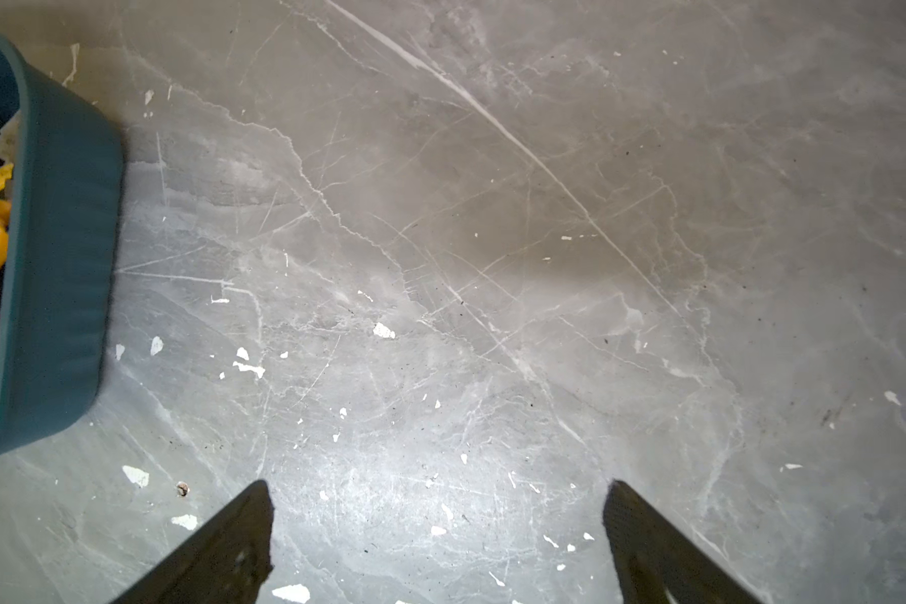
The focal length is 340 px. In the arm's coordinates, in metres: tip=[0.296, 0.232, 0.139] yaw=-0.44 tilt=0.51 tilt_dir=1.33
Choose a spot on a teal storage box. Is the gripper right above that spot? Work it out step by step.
Teal storage box: pixel (67, 175)
Where the gripper would land: (453, 395)
Error right in the picture ~ -0.237 m
Error up in the picture ~ 0.127 m
Picture right, in the arm's axes = (cos(yaw), sin(yaw)) = (cos(-0.44), sin(-0.44)) = (0.905, -0.426)
Picture up, in the arm's axes = (-sin(yaw), cos(yaw)) = (0.426, 0.905)
Move = error right * picture right + error up * picture up = -0.237 * (0.905, -0.426) + 0.127 * (0.426, 0.905) = (-0.160, 0.216) m
New position = tip + move = (0.296, 0.232) + (-0.160, 0.216) = (0.136, 0.448) m
Length of the move = sqrt((-0.160)**2 + 0.216**2) = 0.269 m
Lined up (within 0.02 m)? 0.269 >= 0.02, so no
